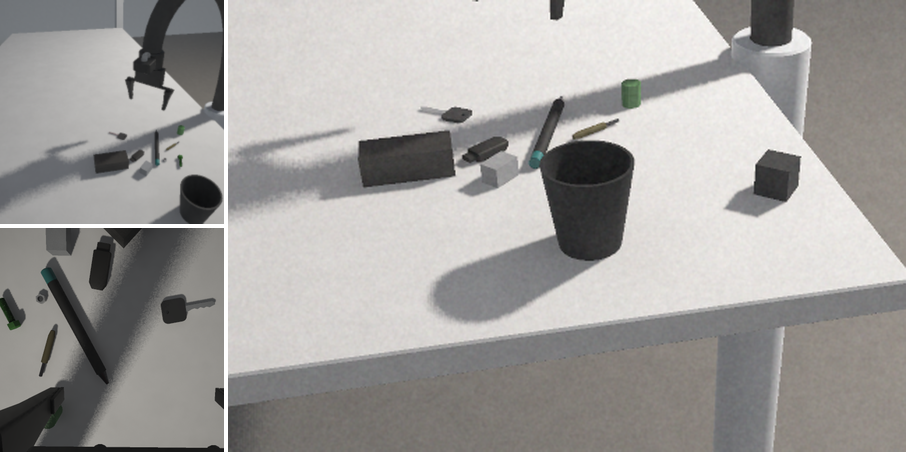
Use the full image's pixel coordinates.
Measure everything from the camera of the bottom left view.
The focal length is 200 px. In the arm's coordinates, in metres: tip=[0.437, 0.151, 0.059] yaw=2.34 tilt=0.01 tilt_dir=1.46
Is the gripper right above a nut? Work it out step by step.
Nut: at (38, 299)
Spot straight below the gripper: (131, 355)
Gap right in the image ~ -0.105 m
Gap up in the image ~ 0.065 m
Image right, in the arm's axes = (cos(yaw), sin(yaw)) = (cos(2.34), sin(2.34)) = (-0.696, 0.718)
Image up, in the arm's axes = (-sin(yaw), cos(yaw)) = (-0.718, -0.696)
Move = gap right * image right + gap up * image up = -0.105 * (-0.696, 0.718) + 0.065 * (-0.718, -0.696) = (0.026, -0.121) m
New position = tip + move = (0.437, 0.151) + (0.026, -0.121) = (0.463, 0.030) m
Length of the move = sqrt(0.026**2 + (-0.121)**2) = 0.124 m
Lined up (within 0.02 m)? 0.124 >= 0.02, so no
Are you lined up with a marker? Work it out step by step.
Marker: at (74, 323)
Spot straight below the gripper: (131, 355)
Gap right in the image ~ -0.063 m
Gap up in the image ~ 0.039 m
Image right, in the arm's axes = (cos(yaw), sin(yaw)) = (cos(2.34), sin(2.34)) = (-0.696, 0.718)
Image up, in the arm's axes = (-sin(yaw), cos(yaw)) = (-0.718, -0.696)
Move = gap right * image right + gap up * image up = -0.063 * (-0.696, 0.718) + 0.039 * (-0.718, -0.696) = (0.016, -0.072) m
New position = tip + move = (0.437, 0.151) + (0.016, -0.072) = (0.453, 0.079) m
Length of the move = sqrt(0.016**2 + (-0.072)**2) = 0.074 m
Lined up (within 0.02 m)? 0.074 >= 0.02, so no
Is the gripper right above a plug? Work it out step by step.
Plug: at (47, 351)
Spot straight below the gripper: (131, 355)
Gap right in the image ~ -0.096 m
Gap up in the image ~ 0.007 m
Image right, in the arm's axes = (cos(yaw), sin(yaw)) = (cos(2.34), sin(2.34)) = (-0.696, 0.718)
Image up, in the arm's axes = (-sin(yaw), cos(yaw)) = (-0.718, -0.696)
Move = gap right * image right + gap up * image up = -0.096 * (-0.696, 0.718) + 0.007 * (-0.718, -0.696) = (0.062, -0.074) m
New position = tip + move = (0.437, 0.151) + (0.062, -0.074) = (0.499, 0.077) m
Length of the move = sqrt(0.062**2 + (-0.074)**2) = 0.097 m
Lined up (within 0.02 m)? 0.097 >= 0.02, so no
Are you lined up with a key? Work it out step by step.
Key: at (179, 309)
Spot straight below the gripper: (131, 355)
Gap right in the image ~ 0.054 m
Gap up in the image ~ 0.054 m
Image right, in the arm's axes = (cos(yaw), sin(yaw)) = (cos(2.34), sin(2.34)) = (-0.696, 0.718)
Image up, in the arm's axes = (-sin(yaw), cos(yaw)) = (-0.718, -0.696)
Move = gap right * image right + gap up * image up = 0.054 * (-0.696, 0.718) + 0.054 * (-0.718, -0.696) = (-0.076, 0.001) m
New position = tip + move = (0.437, 0.151) + (-0.076, 0.001) = (0.361, 0.152) m
Length of the move = sqrt((-0.076)**2 + 0.001**2) = 0.076 m
Lined up (within 0.02 m)? 0.076 >= 0.02, so no
